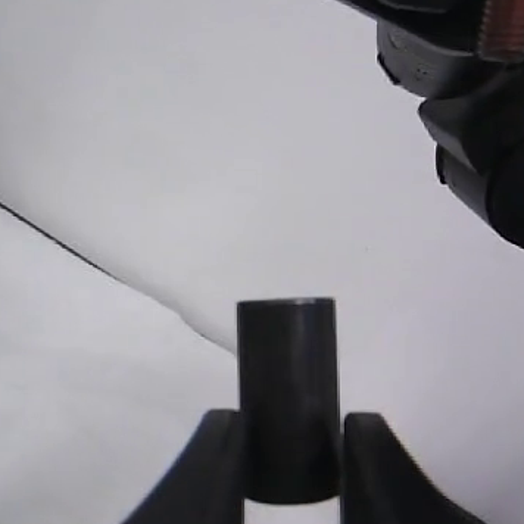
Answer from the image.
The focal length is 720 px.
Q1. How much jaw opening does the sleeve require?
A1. 0.015 metres

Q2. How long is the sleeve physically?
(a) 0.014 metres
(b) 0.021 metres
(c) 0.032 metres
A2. c

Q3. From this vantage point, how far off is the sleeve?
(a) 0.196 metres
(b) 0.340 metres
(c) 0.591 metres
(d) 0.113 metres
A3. d

